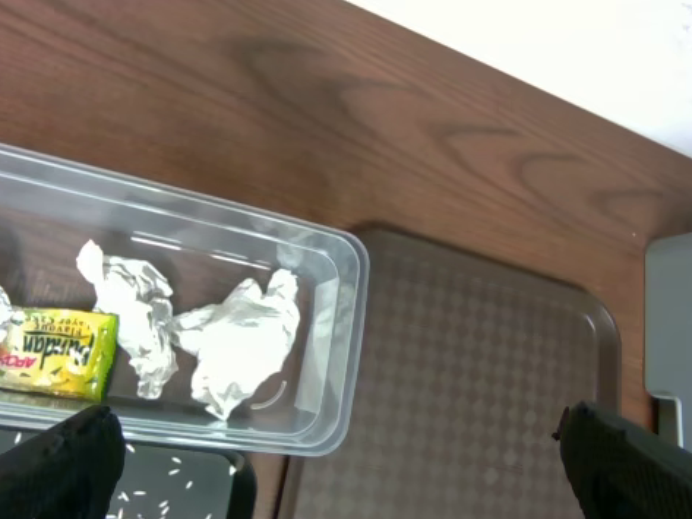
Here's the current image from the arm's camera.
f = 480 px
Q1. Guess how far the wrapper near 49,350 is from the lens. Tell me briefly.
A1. Around 30.1 cm.

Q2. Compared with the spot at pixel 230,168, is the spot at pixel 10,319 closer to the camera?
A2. yes

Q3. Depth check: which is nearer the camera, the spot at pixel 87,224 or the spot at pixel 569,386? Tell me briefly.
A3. The spot at pixel 87,224, I think.

